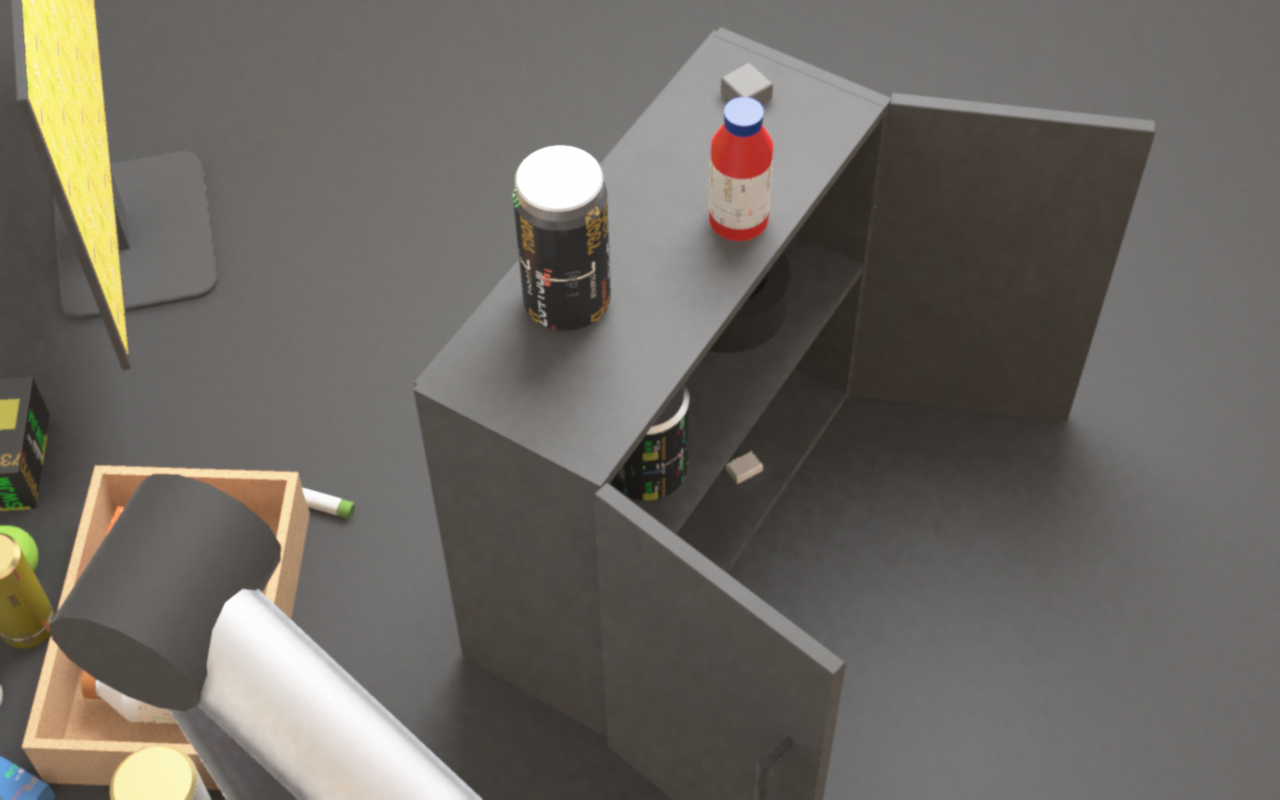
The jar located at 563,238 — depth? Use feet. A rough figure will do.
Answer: The jar located at 563,238 is at a depth of 5 feet.
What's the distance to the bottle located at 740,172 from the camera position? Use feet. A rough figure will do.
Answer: From the viewpoint of this photo, the bottle located at 740,172 is 5 feet away.
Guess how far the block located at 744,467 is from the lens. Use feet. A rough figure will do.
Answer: From where the picture was taken, the block located at 744,467 is about 6 feet away.
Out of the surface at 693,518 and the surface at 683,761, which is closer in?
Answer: In the comparison between the surface at 693,518 and the surface at 683,761, the closer to the camera is the surface at 683,761.
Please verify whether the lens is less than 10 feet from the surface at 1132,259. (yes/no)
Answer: yes
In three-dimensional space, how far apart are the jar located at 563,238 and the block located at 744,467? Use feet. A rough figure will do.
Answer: Between the jar located at 563,238 and the block located at 744,467, the distance is 2 feet.
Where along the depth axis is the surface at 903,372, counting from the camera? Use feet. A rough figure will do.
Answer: The camera sees the surface at 903,372 at a depth of 6 feet.
